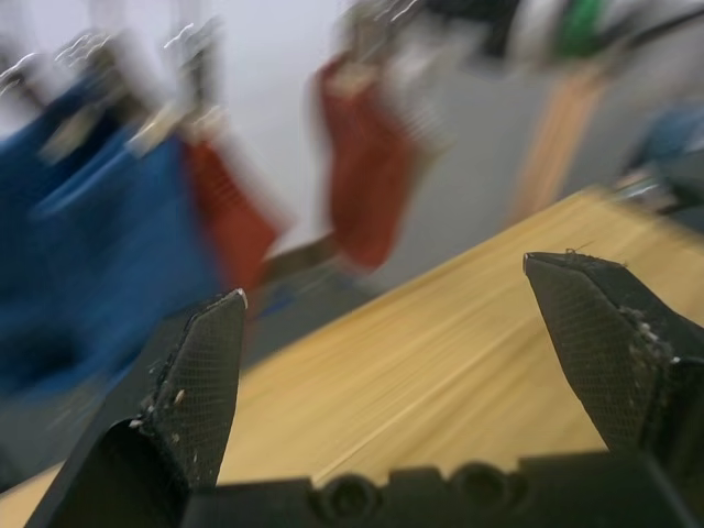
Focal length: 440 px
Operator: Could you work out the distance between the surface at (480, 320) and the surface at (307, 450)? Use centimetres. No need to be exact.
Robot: approximately 19 centimetres
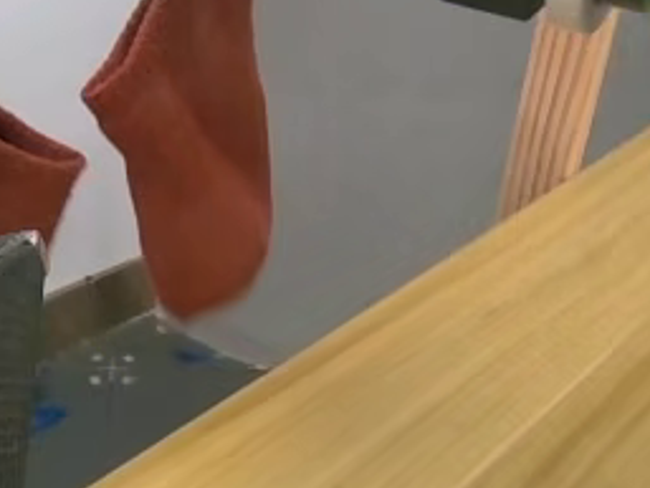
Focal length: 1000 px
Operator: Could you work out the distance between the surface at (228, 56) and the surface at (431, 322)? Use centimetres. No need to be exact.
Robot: approximately 19 centimetres
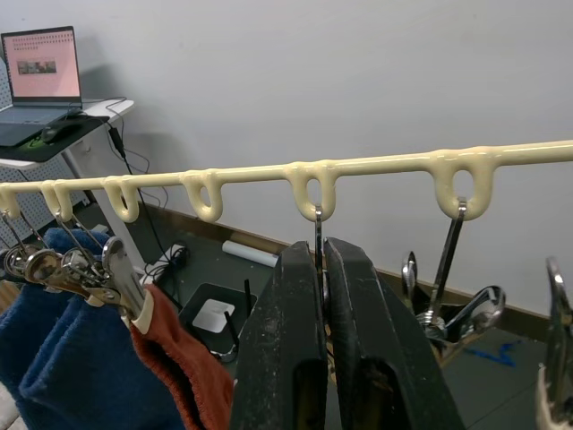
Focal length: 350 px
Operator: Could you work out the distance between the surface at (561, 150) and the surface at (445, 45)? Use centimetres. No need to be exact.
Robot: approximately 71 centimetres
